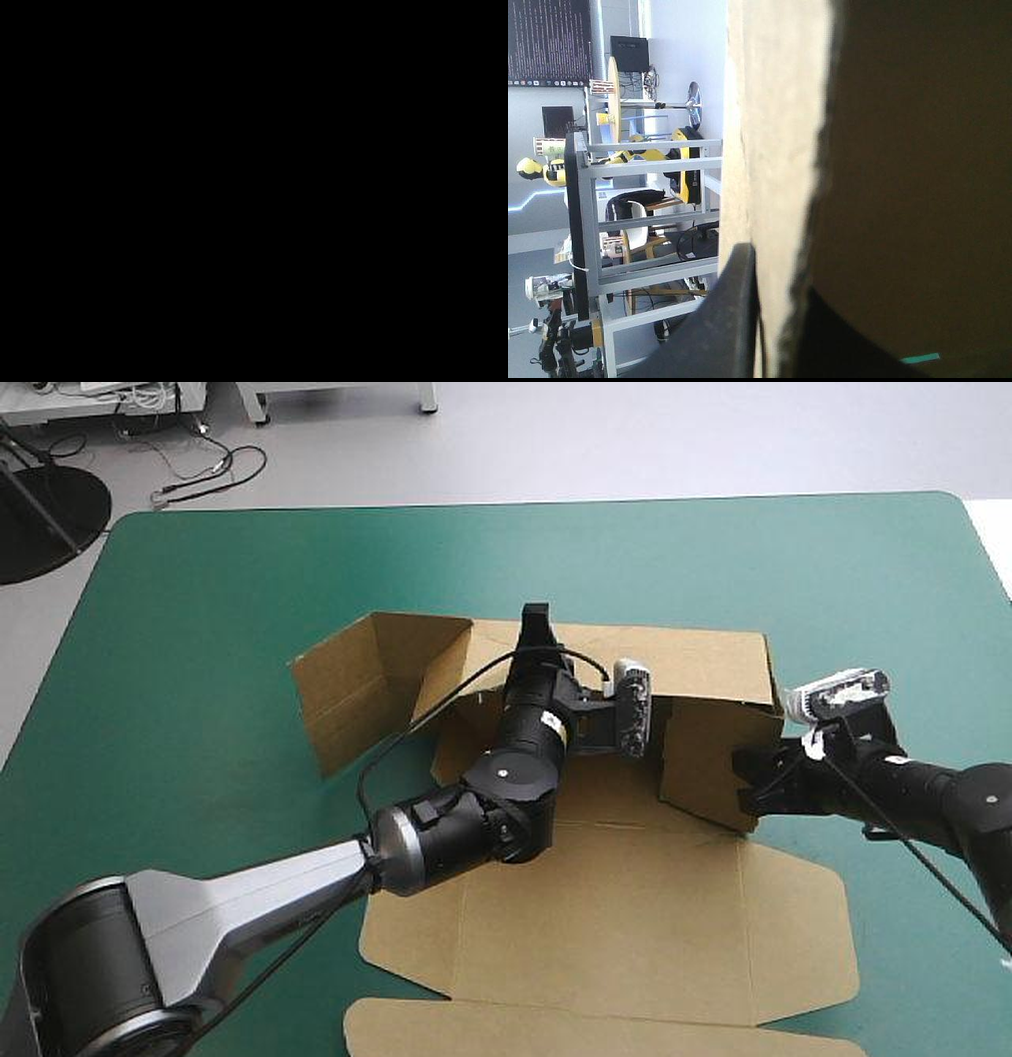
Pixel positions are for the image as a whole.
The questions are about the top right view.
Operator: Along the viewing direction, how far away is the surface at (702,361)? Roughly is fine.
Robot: Approximately 0.06 m.
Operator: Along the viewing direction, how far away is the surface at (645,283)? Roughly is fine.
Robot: Approximately 2.05 m.
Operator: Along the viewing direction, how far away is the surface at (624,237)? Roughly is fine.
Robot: Approximately 3.47 m.
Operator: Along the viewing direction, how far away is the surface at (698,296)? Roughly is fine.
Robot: Approximately 3.10 m.
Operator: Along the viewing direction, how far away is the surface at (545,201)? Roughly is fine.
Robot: Approximately 5.36 m.
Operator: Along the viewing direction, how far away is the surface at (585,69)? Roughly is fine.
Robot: Approximately 5.25 m.
